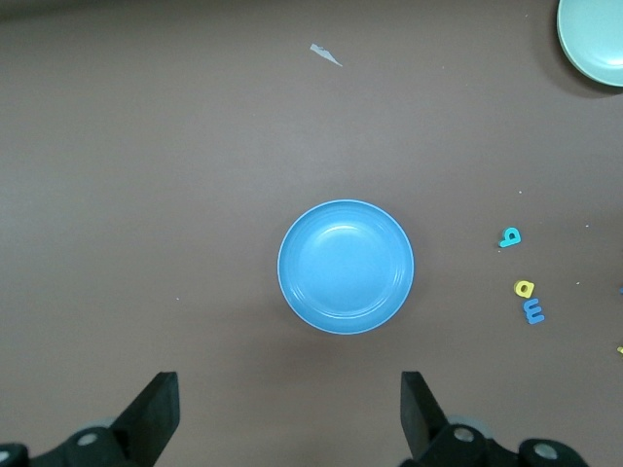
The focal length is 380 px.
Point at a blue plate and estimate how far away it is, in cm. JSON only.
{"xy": [345, 263], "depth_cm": 56.4}
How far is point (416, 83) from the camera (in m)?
0.55
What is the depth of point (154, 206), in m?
0.57
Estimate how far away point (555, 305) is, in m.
0.57
